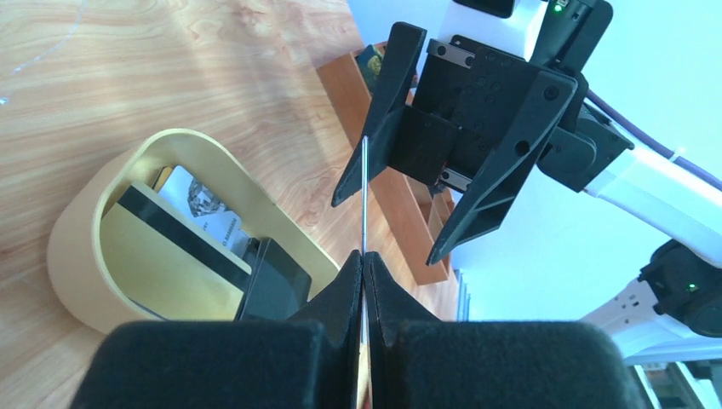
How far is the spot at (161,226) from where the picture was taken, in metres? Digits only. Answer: 0.190
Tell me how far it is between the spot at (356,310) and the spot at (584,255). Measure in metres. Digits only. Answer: 0.840
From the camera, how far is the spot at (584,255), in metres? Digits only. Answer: 0.781
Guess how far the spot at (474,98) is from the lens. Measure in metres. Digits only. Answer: 0.228
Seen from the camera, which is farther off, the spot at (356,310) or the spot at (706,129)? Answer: spot at (706,129)
